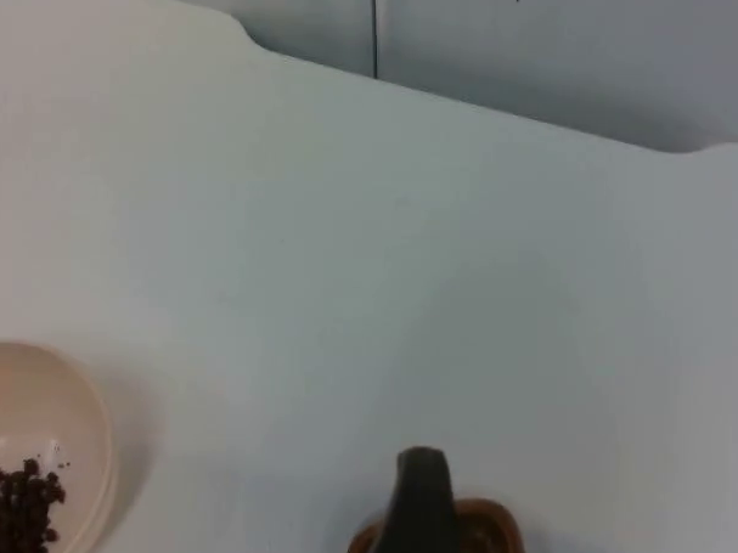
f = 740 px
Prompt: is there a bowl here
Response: yes

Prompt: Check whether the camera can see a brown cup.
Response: yes

